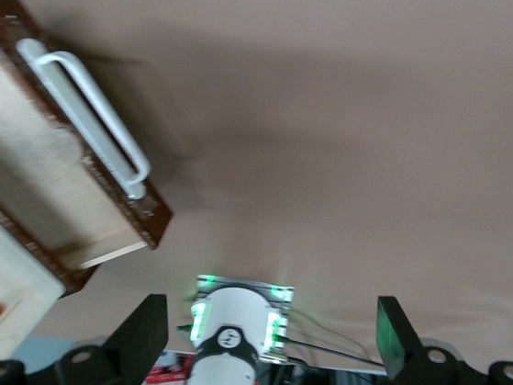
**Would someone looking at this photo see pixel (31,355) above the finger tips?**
No.

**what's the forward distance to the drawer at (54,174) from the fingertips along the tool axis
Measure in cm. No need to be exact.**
30 centimetres.

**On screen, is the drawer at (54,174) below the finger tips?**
No.

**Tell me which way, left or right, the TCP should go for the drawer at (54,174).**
Left.

